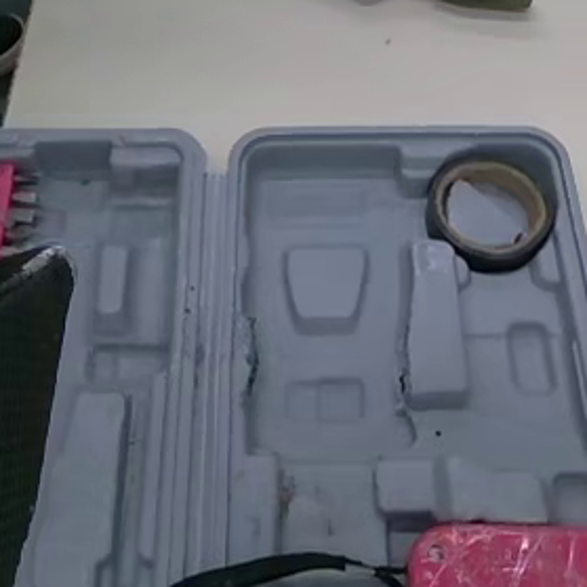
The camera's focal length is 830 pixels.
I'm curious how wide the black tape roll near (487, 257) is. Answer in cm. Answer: About 4.4cm
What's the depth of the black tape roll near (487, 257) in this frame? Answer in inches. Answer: About 10.8in
